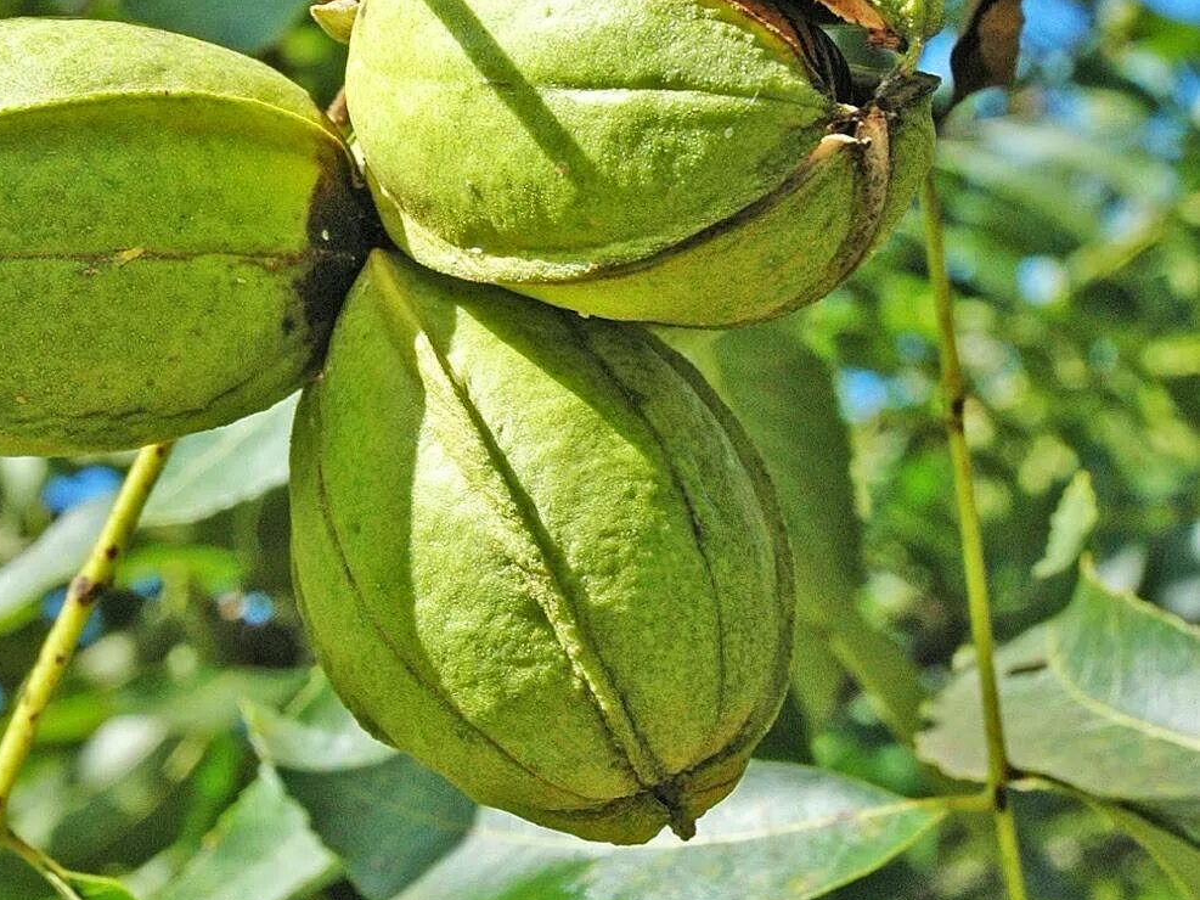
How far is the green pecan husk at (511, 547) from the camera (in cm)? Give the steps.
Endpoints: (545, 304), (545, 827)
True span ≈ 3.8 cm
Span in pixels = 827 - 304 = 523 px
Focal length ≈ 4700 px
Distance = focal length · true span / span in pixels = 4700 · 3.8 / 523 = 34.1 cm
